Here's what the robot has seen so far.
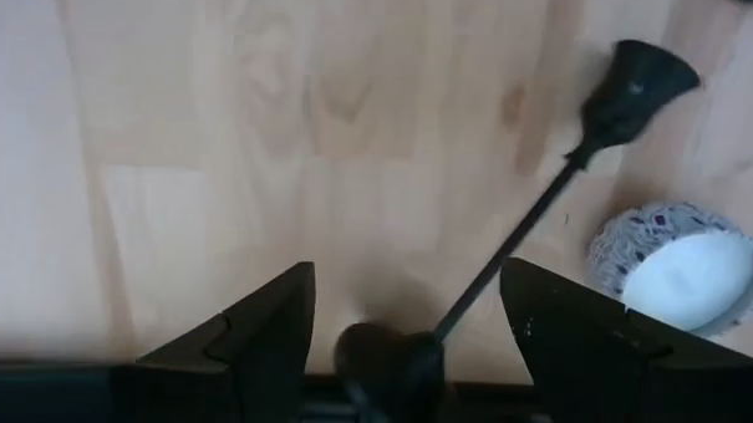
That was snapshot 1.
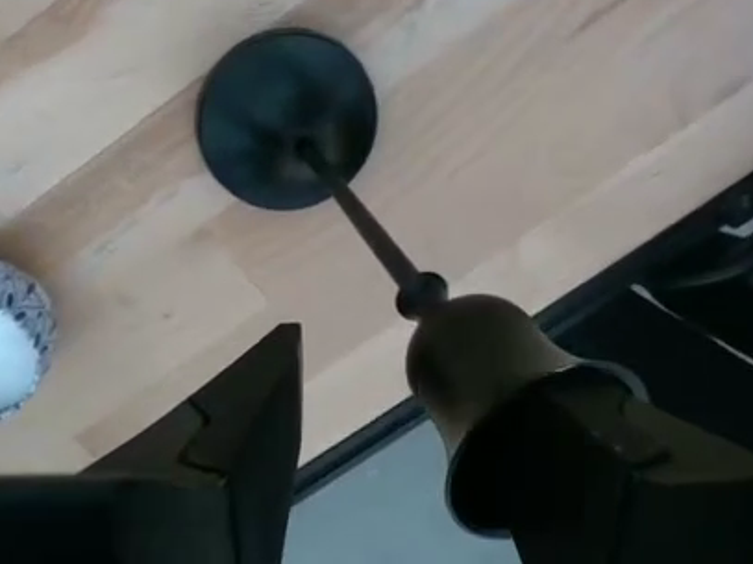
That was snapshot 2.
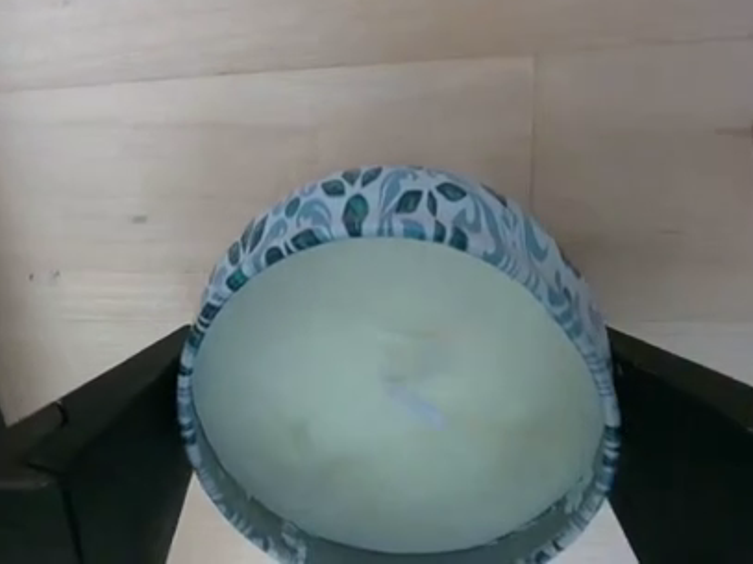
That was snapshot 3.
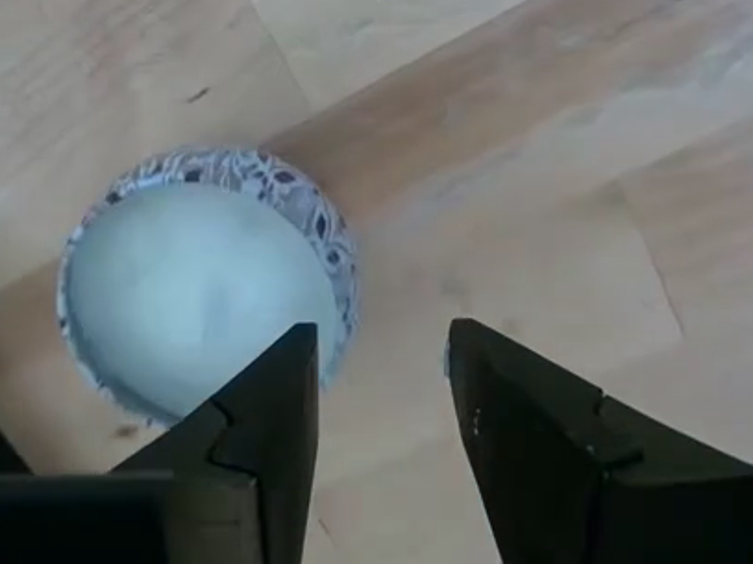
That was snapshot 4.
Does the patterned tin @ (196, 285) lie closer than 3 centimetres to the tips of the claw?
no
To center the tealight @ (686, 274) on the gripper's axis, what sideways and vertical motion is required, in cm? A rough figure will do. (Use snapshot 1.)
12 centimetres to the right, 3 centimetres down
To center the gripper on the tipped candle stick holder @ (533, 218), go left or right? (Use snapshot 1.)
right
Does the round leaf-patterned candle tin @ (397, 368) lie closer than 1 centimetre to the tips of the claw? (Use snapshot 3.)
no
